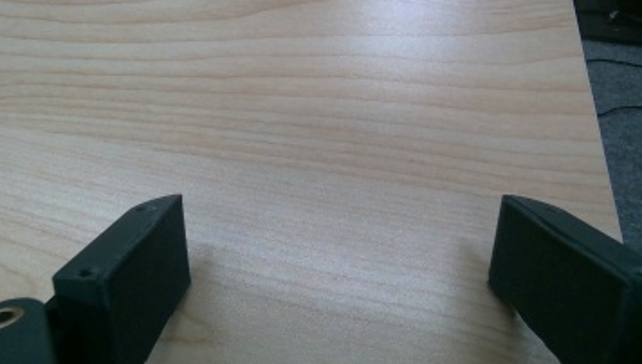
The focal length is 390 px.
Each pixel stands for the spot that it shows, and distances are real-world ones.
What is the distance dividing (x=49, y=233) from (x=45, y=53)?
76 millimetres

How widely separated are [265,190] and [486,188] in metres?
0.065

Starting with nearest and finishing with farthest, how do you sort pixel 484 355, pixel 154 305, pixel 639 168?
pixel 154 305, pixel 484 355, pixel 639 168

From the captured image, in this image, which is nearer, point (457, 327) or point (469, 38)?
point (457, 327)

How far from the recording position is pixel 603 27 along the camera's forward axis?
1188mm

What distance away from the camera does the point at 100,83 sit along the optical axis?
0.134 meters

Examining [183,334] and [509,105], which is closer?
[183,334]

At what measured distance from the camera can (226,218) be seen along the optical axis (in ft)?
0.361

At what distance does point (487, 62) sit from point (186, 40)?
11.1cm

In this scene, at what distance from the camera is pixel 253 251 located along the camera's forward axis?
0.346 feet

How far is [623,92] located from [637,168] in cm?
24.2

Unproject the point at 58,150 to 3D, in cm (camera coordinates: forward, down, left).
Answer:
(12.0, -1.0, 8.2)

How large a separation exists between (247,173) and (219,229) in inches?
0.77

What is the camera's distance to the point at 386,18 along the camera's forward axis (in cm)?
15.5

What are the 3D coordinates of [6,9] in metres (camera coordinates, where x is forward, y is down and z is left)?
(0.152, -0.069, 0.125)

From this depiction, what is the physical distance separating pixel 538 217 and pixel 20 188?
13.7 centimetres

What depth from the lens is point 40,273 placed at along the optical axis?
0.100 m

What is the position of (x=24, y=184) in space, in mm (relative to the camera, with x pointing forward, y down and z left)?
(113, 1, 89)

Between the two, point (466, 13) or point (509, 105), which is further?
point (466, 13)

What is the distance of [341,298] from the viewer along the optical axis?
0.328ft

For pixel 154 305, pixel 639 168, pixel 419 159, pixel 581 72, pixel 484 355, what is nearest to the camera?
pixel 154 305

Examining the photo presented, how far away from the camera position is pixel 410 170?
120 mm

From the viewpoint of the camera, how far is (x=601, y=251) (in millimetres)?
66
